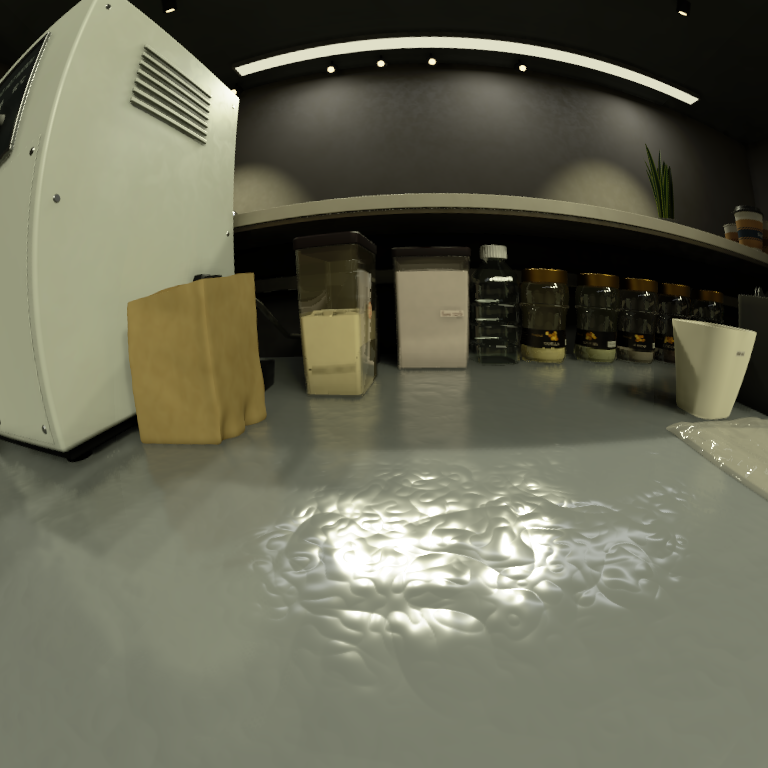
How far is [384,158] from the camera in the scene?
1682mm

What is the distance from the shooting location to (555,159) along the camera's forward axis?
1571 mm

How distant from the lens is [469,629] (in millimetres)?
98

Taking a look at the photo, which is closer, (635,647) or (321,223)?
(635,647)

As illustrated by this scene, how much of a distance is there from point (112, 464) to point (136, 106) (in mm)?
347

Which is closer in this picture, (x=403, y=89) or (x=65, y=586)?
(x=65, y=586)

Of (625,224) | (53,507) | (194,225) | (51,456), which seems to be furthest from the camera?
(625,224)

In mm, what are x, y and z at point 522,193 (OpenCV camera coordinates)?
(798, -1097, 1658)

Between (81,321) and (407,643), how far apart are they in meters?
0.310

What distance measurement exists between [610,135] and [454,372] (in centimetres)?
230.8

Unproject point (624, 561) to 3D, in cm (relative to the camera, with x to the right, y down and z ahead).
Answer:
(10.9, 8.0, 11.4)

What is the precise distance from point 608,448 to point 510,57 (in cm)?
237.6

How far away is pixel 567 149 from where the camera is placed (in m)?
1.541

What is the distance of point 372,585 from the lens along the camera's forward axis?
12.3cm

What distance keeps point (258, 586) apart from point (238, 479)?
0.331 ft

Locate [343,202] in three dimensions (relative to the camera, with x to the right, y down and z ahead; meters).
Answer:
(-0.058, -0.261, 0.444)

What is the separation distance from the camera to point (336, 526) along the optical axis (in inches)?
6.43

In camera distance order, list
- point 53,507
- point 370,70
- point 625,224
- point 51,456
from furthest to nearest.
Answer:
point 370,70, point 625,224, point 51,456, point 53,507

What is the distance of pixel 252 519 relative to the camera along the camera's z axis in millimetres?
167

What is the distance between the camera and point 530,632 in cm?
9.2

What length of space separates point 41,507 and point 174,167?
1.197 feet

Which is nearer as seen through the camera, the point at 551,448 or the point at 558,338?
the point at 551,448

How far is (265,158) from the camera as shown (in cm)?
172.5
